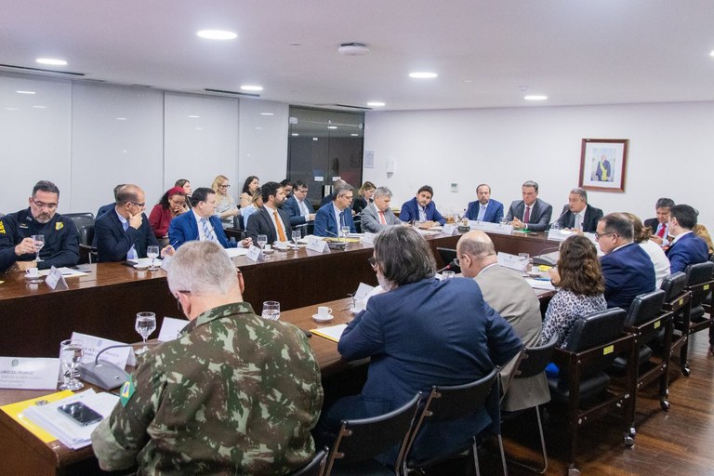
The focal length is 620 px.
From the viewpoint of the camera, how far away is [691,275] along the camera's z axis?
15.7ft

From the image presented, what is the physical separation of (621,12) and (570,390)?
204 cm

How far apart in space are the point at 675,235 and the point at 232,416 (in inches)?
193

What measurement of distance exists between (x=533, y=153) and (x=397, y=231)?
7627mm

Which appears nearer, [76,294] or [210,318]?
[210,318]

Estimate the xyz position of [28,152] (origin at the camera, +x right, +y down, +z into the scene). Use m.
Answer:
(-3.96, -1.03, 7.43)

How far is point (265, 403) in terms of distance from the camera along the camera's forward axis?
1587mm

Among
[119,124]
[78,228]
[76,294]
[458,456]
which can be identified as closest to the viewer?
[458,456]

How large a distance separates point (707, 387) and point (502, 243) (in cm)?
276

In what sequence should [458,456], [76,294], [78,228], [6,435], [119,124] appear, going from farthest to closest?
1. [119,124]
2. [78,228]
3. [76,294]
4. [458,456]
5. [6,435]

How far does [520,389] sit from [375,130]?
8988 mm

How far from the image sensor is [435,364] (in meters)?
2.24

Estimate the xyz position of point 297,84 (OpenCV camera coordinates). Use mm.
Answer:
(-705, -1838, 7363)

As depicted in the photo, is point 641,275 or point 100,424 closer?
point 100,424

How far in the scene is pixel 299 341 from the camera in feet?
5.64

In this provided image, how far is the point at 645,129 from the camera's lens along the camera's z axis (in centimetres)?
845

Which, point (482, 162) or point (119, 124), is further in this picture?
point (482, 162)

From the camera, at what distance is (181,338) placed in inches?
61.3

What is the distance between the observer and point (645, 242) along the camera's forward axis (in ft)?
15.2

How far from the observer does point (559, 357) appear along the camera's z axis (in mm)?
3111

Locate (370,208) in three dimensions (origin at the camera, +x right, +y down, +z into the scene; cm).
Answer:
(15, -32, 677)

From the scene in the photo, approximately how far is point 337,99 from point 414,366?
745cm

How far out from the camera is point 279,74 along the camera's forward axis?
21.5ft
